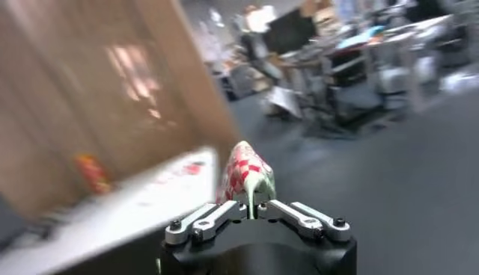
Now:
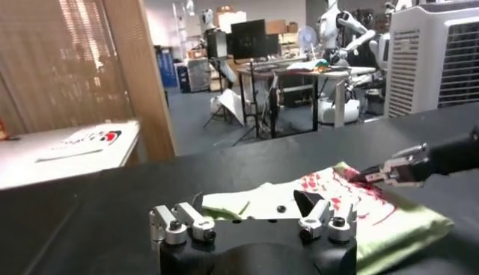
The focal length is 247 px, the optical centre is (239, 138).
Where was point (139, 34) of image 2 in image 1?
[194, 65]
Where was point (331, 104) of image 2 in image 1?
[396, 70]
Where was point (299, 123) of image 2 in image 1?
[361, 101]
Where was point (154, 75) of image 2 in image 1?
[217, 100]
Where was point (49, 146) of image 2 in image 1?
[146, 190]
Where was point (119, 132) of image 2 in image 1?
[201, 163]
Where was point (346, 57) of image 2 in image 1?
[404, 13]
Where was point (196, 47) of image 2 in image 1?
[233, 55]
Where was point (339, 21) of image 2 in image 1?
out of view
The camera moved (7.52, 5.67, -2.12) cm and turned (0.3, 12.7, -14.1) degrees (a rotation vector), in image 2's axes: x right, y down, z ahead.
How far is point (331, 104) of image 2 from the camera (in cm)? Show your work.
Match in image 1: (396, 70)
Lens distortion: small
Without the rotation = (396, 70) rotated by (-0.3, -12.7, 14.1) degrees = (338, 108)
Shift in x = 338 − 331 = 7 px, too small to triangulate
Estimated depth ≈ 293.2 cm
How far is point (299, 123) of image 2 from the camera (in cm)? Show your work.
Match in image 1: (361, 101)
Lens distortion: small
Without the rotation = (361, 101) rotated by (-0.3, -12.7, 14.1) degrees = (304, 127)
Shift in x = 304 − 299 = 5 px, too small to triangulate
Estimated depth ≈ 319.1 cm
